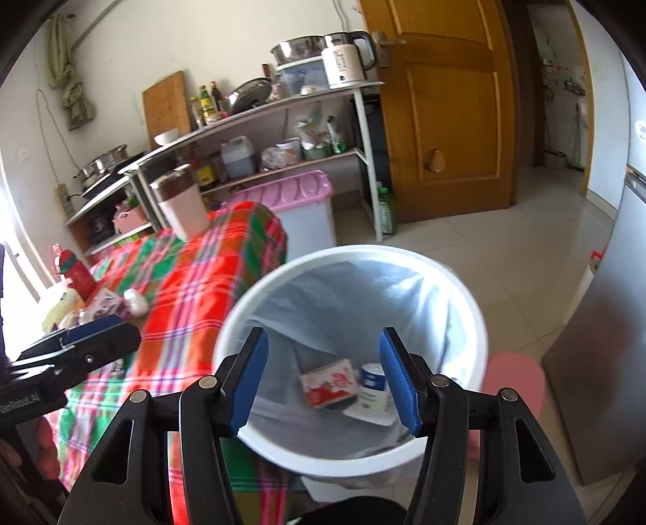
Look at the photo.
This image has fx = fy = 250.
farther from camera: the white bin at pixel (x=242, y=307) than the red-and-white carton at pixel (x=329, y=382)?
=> no
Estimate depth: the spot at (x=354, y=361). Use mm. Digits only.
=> 314
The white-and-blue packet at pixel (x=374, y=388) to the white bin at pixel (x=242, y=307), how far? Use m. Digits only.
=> 0.180
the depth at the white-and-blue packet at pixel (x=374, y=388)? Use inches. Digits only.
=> 10.7
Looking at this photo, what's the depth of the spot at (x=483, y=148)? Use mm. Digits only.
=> 958
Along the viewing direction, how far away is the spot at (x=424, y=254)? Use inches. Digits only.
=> 40.8
